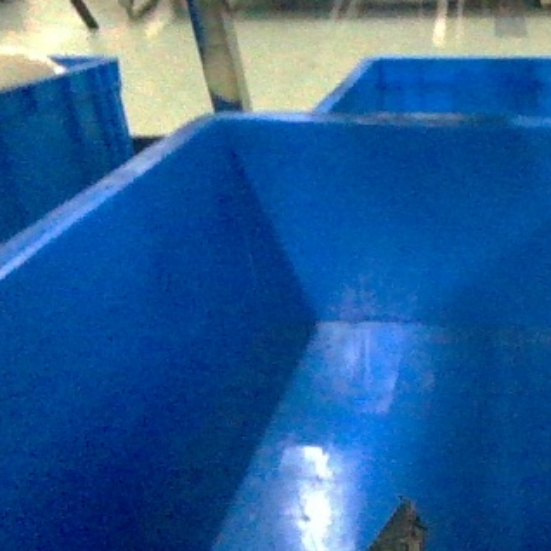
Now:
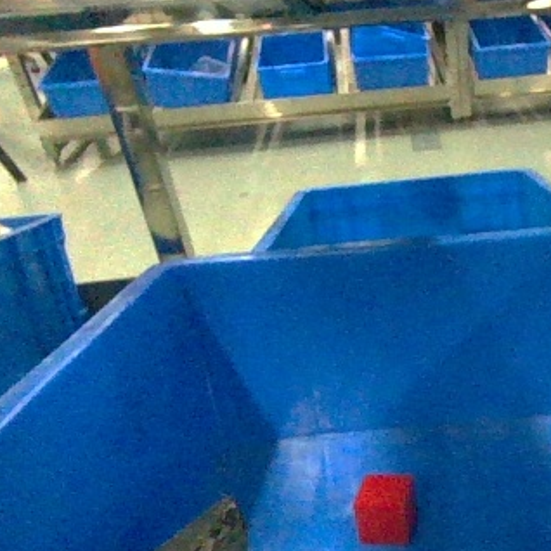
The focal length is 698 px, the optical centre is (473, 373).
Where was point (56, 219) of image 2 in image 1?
[113, 63]
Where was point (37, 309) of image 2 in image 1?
[87, 157]
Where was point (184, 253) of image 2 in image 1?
[240, 110]
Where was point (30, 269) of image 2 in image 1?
[82, 114]
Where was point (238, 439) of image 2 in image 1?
[277, 316]
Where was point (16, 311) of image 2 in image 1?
[66, 156]
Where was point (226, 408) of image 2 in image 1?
[266, 281]
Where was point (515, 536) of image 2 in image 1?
out of view
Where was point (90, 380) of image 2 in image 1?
[117, 231]
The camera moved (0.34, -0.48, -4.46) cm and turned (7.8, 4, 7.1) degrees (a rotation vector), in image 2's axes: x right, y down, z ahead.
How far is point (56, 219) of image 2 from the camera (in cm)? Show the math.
Match in image 1: (113, 63)
Lens distortion: small
Corrected for the turn = (113, 63) rotated by (-7.8, -4, -7.1) degrees = (37, 209)
Shift in x = 37 − 56 = -19 px
Pixels from centre = 37 − 473 = -436 px
Depth = (focal length × move right − pixels from centre × move ahead) / shift = (698 × 0.34 − (-436) × (-4.46)) / (-19) = (237.32 − 1944.56) / (-19) = -1707.24 / (-19) = 89.9 cm
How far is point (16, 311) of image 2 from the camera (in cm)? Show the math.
Match in image 1: (66, 156)
Lens distortion: small
Corrected for the turn = (66, 156) rotated by (-7.8, -4, -7.1) degrees = (-8, 304)
Shift in x = -8 − 16 = -24 px
Pixels from centre = -8 − 473 = -481 px
Depth = (focal length × move right − pixels from centre × move ahead) / shift = (698 × 0.34 − (-481) × (-4.46)) / (-24) = (237.32 − 2145.26) / (-24) = -1907.94 / (-24) = 79.5 cm
